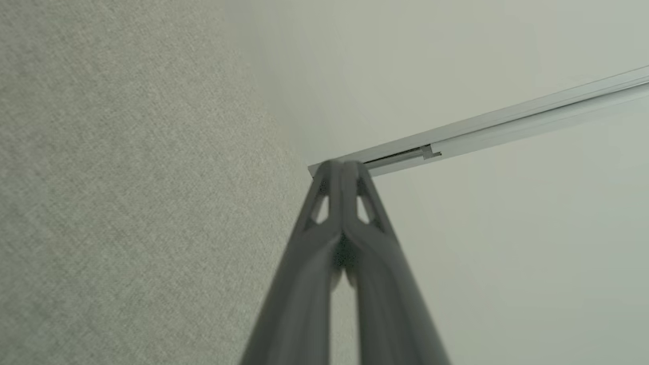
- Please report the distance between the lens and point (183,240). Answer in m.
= 0.23
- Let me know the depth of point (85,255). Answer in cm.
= 18
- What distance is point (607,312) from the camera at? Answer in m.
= 0.88
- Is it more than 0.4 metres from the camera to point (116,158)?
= no
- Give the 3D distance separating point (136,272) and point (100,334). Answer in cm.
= 3
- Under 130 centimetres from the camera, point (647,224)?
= yes
